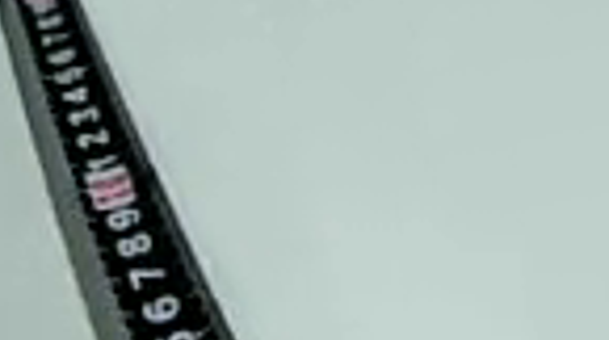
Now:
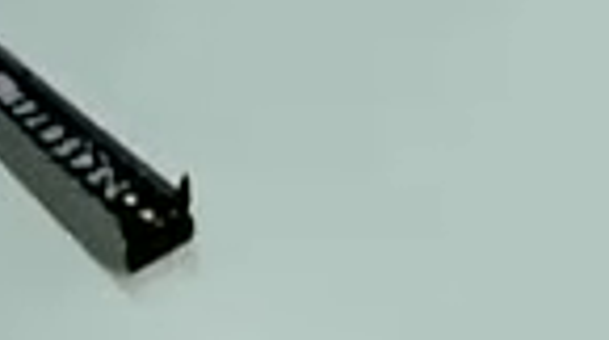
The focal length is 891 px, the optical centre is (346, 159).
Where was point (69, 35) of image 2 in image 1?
[242, 95]
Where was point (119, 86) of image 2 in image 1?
[291, 208]
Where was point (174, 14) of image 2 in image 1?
[400, 88]
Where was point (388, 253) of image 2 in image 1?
out of view
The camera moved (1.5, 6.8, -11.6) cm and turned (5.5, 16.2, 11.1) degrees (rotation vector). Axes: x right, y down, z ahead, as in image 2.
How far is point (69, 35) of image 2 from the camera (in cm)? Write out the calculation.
In image 1: (242, 95)
Lens distortion: too large to triangulate
Depth ≈ 34.6 cm
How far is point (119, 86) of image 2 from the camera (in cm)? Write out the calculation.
In image 1: (291, 208)
Lens distortion: small
Without the rotation = (291, 208) rotated by (-5.5, -16.2, -11.1) degrees = (46, 336)
Disparity in y = 336 - 86 = 250 px
Pixels from centre = 336 - 159 = 177 px
Depth = (focal length × move down - pixels from centre × move ahead) / disparity = (891 × 6.8 - 177 × (-11.6)) / 250 = (6058.8 - (-2053.2)) / 250 = 8112 / 250 = 32.4 cm
